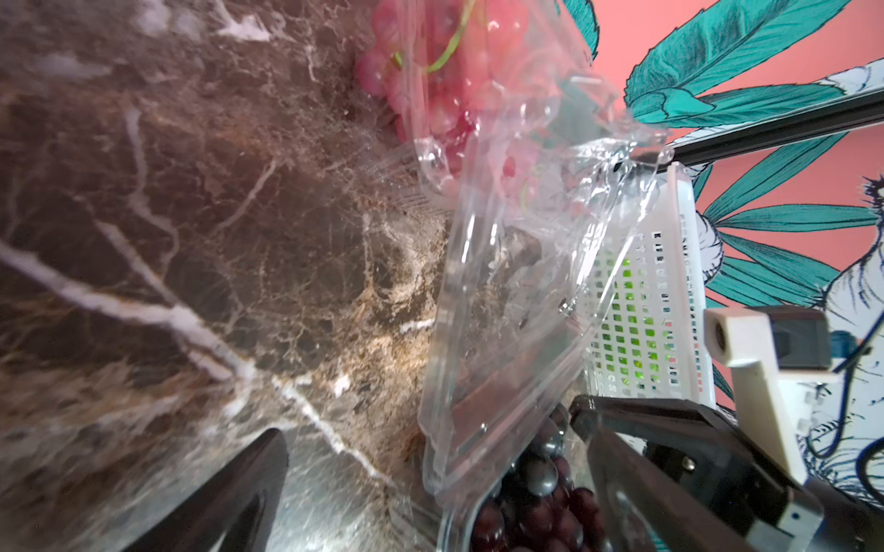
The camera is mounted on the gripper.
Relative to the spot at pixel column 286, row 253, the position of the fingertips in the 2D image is lower.
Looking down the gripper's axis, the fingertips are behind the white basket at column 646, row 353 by 17.1 cm.
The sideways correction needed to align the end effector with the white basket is 20.6 cm right.
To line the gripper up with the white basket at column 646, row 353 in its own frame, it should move 20.6 cm right and 11.8 cm down.
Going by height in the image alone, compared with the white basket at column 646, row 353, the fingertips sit lower.
